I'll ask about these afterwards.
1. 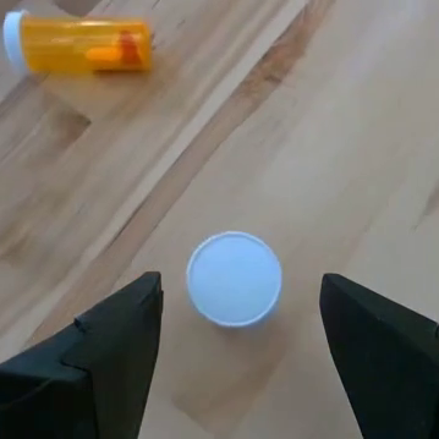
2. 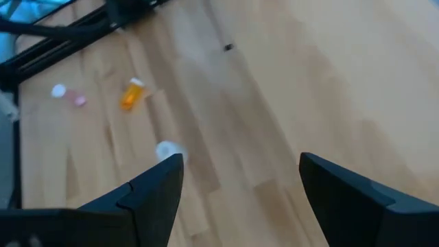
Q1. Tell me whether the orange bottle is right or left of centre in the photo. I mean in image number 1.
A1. left

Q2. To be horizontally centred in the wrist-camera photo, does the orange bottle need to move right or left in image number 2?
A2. right

